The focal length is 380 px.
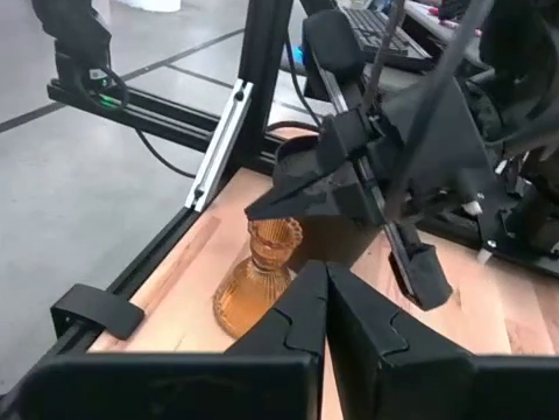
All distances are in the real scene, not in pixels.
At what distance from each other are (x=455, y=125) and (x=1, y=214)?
1.75 meters

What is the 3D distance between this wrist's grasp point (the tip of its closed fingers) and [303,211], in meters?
0.14

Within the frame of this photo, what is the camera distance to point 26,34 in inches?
115.67

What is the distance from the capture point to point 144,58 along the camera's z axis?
2932 millimetres

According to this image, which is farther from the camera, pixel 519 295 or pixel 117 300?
pixel 519 295

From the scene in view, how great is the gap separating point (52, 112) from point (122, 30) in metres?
1.52

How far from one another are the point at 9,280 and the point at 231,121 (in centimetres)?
123.2

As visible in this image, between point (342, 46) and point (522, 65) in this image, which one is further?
point (342, 46)

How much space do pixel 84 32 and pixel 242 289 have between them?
0.37 meters

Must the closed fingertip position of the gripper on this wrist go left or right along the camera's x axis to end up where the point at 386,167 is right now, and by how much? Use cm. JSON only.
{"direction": "right", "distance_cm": 4.9}

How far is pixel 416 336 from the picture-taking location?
61mm

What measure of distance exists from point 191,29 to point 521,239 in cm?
391.7

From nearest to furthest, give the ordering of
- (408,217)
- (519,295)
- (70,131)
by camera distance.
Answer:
(408,217)
(519,295)
(70,131)

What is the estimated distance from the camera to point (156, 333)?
28.0 cm

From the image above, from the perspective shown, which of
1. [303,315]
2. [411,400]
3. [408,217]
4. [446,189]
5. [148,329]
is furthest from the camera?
[148,329]

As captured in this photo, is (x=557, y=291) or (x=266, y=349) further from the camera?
(x=557, y=291)

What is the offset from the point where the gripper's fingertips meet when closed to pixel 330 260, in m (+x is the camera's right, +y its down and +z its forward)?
(0.032, 0.026, 0.222)

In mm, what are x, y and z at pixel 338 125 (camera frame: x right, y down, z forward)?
(36, -51, 226)

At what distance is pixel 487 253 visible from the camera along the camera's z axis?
41.6 centimetres

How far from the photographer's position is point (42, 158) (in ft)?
5.94

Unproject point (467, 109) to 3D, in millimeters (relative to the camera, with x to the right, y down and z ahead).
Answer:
(86, -46, 170)

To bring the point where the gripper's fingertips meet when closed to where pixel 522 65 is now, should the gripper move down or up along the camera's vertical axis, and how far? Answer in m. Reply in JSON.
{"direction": "up", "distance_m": 0.097}

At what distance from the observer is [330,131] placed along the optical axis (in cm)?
23.0

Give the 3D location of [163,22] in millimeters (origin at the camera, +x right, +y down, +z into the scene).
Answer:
(-1133, -1831, 3702)

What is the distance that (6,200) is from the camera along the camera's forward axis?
154.3cm

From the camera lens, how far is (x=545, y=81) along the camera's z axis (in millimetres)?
193

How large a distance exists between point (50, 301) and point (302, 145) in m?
1.20
